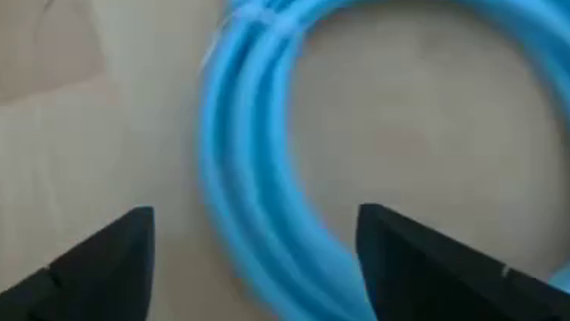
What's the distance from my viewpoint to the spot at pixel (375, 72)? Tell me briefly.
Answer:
About 153 millimeters.
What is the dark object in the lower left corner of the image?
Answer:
A gripper finger.
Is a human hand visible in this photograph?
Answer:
No, it is not.
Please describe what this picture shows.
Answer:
A blurry view shows a coiled blue cable or tube lying on a pale, wood-like surface, with two dark gripper fingers at the bottom of the frame.
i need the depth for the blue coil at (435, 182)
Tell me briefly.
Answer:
Its depth is about 150 millimeters.
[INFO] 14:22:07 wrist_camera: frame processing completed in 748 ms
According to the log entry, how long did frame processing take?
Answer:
748 ms
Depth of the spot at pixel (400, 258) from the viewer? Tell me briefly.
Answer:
90 millimeters from the camera.
